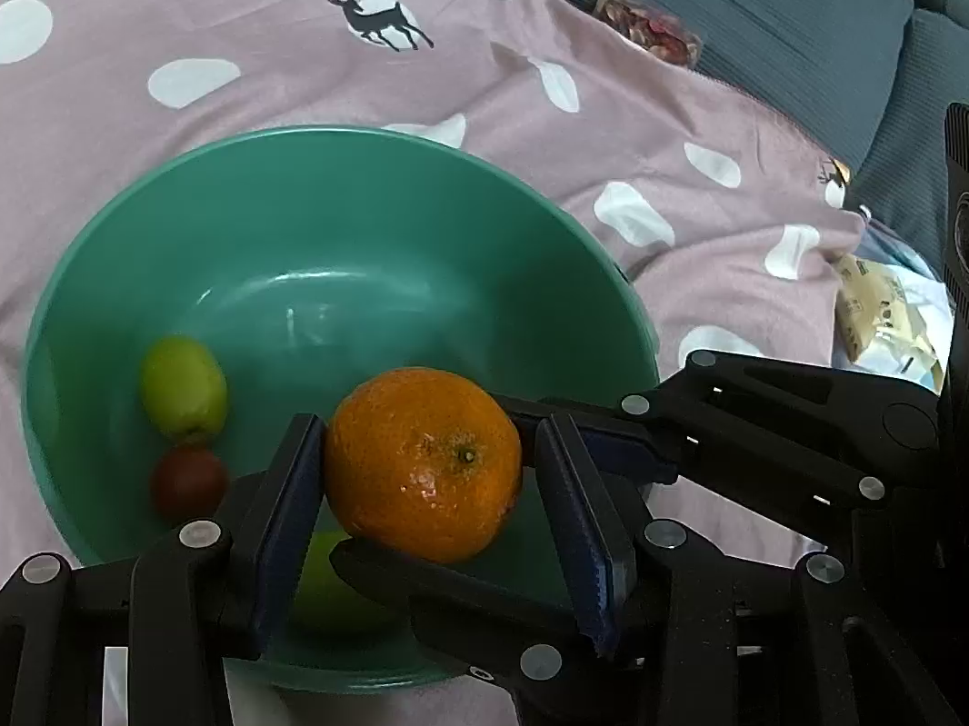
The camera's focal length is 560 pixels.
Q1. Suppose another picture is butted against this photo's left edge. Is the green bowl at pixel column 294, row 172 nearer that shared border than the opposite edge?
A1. yes

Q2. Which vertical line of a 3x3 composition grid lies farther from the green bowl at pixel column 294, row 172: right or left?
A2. right

